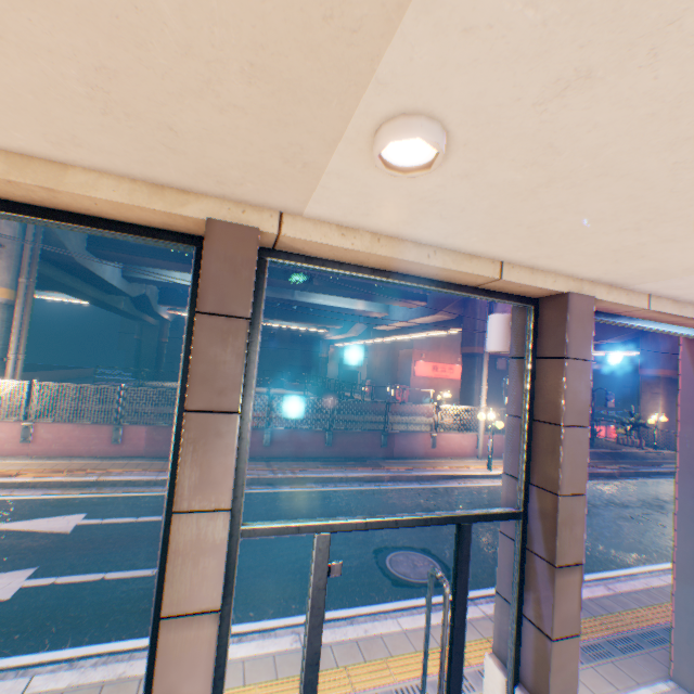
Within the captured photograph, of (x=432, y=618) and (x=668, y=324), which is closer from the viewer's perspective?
(x=668, y=324)

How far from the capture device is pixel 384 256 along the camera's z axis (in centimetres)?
246

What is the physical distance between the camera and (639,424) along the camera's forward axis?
21.3 metres

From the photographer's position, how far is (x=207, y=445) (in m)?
2.01

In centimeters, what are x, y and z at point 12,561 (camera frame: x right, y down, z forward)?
(-553, 354, 574)

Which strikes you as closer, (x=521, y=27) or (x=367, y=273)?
(x=521, y=27)

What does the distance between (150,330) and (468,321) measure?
3622 cm

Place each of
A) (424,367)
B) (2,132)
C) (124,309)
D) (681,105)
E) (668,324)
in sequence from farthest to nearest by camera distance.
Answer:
1. (424,367)
2. (124,309)
3. (668,324)
4. (2,132)
5. (681,105)

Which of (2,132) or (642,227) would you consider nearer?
(2,132)

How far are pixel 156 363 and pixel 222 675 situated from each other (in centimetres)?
4356

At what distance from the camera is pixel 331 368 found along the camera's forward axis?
153ft

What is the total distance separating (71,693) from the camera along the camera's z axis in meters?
3.43

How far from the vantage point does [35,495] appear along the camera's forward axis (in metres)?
8.28

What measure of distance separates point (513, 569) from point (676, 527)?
2.91 meters

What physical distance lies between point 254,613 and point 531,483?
14.6ft

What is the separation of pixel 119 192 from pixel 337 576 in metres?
6.52

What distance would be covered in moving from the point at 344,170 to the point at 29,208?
188 centimetres

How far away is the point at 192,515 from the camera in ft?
6.48

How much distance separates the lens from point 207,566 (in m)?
1.99

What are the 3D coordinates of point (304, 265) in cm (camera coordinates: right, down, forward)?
(-31, -60, 254)

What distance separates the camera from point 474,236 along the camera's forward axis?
7.72 ft

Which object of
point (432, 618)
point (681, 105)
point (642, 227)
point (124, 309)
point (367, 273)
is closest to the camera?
point (681, 105)

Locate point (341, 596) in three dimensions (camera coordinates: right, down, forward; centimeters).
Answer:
(-10, 400, 555)
